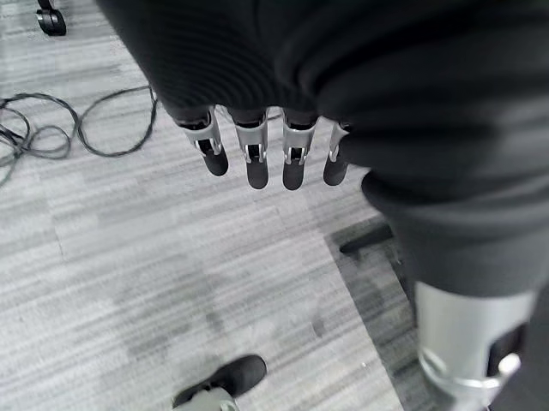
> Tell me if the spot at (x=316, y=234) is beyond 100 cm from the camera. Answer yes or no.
no
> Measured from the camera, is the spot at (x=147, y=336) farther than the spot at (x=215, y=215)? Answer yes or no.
no
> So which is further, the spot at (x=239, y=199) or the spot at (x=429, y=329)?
spot at (x=239, y=199)
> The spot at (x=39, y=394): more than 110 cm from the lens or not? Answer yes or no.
no
